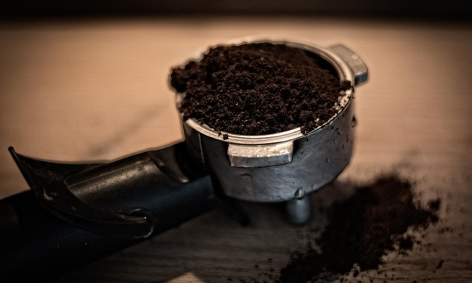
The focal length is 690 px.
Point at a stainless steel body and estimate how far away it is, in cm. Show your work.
Location: (285, 149)
Edge pixels: (218, 183), (366, 79)
Apparent size = √((366 - 218)² + (183 - 79)²) = 181 px
Real size ≈ 6.5 cm
Distance from the camera = focal length × real size / apparent size = 690 × 6.5 / 181 = 24.8 cm
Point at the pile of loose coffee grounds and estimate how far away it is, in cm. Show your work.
Location: (259, 89)
Edge pixels: (171, 83), (349, 88)
Apparent size = √((349 - 171)² + (88 - 83)²) = 178 px
Real size ≈ 6.5 cm
Distance from the camera = focal length × real size / apparent size = 690 × 6.5 / 178 = 25.2 cm
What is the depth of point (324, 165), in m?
0.252
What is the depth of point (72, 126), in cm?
34.5
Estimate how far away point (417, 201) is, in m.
0.283
